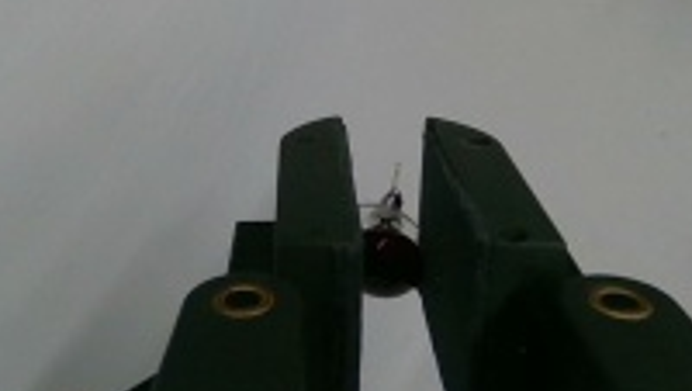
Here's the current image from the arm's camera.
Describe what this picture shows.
Two dark gripper jaws are on either side of a small, round, dark red object with thin bits sticking out of its top, against a plain pale grey background.
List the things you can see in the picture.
Gripper jaws, a small dark red round object, a pale surface
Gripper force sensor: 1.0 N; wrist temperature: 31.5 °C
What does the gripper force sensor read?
1.0 N
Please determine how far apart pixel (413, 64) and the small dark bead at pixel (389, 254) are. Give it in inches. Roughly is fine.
about 5 inches
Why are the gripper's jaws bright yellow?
They aren't; they're dark green or nearly black.
